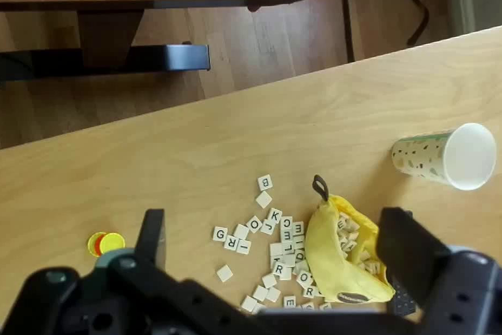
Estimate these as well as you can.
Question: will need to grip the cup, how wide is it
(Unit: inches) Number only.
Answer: 2.9

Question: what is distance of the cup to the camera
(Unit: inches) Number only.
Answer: 22.0

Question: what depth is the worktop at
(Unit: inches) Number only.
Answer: 21.1

